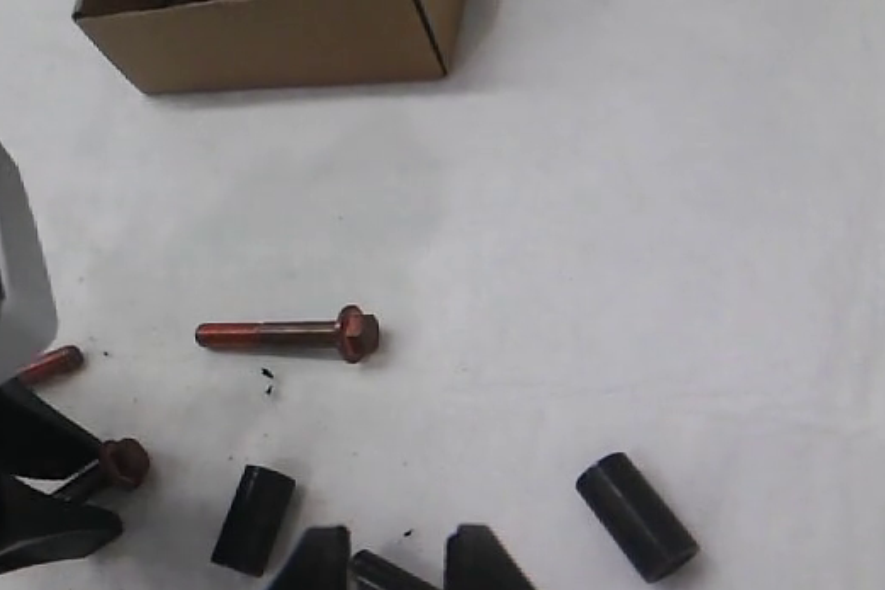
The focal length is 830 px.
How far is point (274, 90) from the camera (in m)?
0.35
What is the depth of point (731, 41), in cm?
29.0
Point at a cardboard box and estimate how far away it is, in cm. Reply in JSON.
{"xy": [267, 34], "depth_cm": 32.2}
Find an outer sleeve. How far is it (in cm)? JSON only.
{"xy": [637, 519], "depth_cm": 23.0}
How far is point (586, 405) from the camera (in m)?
0.26
